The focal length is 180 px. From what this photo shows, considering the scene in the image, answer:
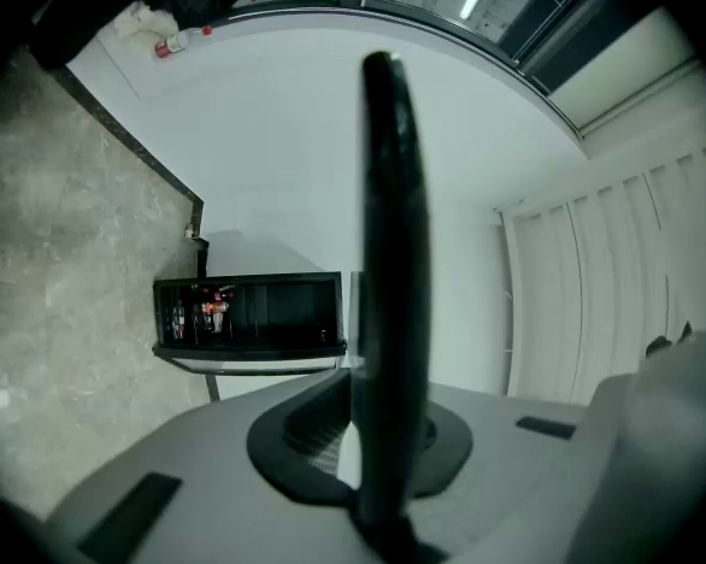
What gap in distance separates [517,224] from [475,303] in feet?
2.943

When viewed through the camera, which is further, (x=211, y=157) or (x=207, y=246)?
(x=207, y=246)

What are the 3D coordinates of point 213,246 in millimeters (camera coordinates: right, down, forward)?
(-1015, -262, 1130)

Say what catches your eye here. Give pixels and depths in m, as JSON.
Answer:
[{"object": "fridge", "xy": [248, 318], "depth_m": 1.046}]

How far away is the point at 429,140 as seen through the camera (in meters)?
0.760

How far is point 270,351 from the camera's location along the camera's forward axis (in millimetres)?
755

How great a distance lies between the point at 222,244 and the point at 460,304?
1.911 meters

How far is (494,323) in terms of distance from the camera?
142.4cm

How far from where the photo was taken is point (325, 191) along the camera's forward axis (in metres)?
1.185

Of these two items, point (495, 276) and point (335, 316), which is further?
point (495, 276)

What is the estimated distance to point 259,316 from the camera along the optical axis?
3.478 feet

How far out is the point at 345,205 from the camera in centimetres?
127.1

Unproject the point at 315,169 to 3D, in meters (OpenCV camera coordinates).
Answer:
(-0.224, -0.667, 0.965)

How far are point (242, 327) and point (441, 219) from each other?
5.523 feet

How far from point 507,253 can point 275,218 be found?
2.132 m

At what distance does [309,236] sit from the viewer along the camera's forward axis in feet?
4.026

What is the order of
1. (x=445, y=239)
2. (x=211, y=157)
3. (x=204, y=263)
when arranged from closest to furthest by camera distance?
(x=211, y=157) < (x=204, y=263) < (x=445, y=239)

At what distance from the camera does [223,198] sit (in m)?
1.072
